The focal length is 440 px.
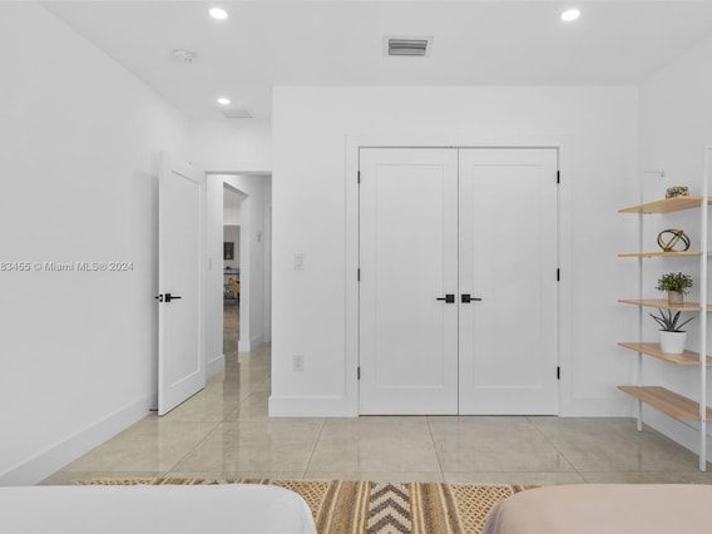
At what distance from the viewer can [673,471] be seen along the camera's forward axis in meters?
2.48

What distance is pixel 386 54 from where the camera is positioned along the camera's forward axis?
3002 millimetres

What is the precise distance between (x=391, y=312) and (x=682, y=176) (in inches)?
88.7

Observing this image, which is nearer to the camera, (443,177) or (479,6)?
(479,6)

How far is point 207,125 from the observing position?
4.38 metres

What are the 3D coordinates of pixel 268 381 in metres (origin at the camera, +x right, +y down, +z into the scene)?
(-0.90, 1.19, 4.63)

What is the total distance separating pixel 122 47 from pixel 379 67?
5.67ft

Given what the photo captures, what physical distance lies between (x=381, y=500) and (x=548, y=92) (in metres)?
3.19

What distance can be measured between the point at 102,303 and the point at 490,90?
327 cm

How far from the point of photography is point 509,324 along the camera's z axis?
3.49 metres

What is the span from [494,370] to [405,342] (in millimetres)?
741

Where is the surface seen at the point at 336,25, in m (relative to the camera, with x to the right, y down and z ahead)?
(-0.11, -1.46, 2.69)

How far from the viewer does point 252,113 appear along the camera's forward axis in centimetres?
415

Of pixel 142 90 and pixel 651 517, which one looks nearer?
pixel 651 517

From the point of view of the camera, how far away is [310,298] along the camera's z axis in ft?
11.6

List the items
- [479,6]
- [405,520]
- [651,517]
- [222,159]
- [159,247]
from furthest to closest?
[222,159] > [159,247] > [479,6] > [405,520] > [651,517]

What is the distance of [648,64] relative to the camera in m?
3.08

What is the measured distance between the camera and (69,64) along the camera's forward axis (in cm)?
278

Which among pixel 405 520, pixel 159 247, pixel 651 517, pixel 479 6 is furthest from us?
pixel 159 247

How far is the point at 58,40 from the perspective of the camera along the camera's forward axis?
268 cm

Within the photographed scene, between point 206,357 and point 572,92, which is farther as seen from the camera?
point 206,357

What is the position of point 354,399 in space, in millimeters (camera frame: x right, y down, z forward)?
(-11, 1045, 3505)

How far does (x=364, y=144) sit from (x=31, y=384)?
264 cm
